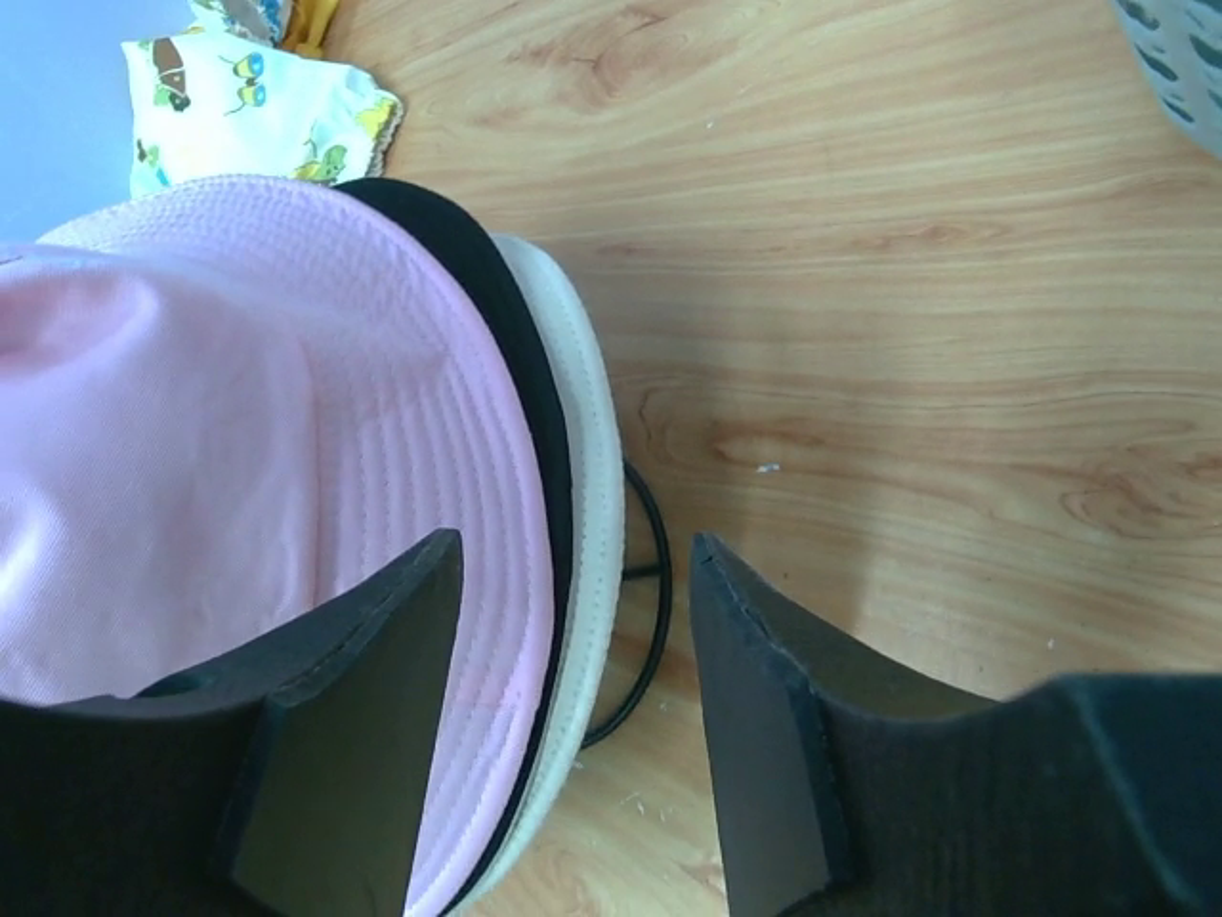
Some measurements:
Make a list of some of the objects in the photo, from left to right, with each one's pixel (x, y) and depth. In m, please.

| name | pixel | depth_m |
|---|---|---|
| white patterned cloth | [209, 100] | 0.576 |
| white hat | [564, 325] | 0.228 |

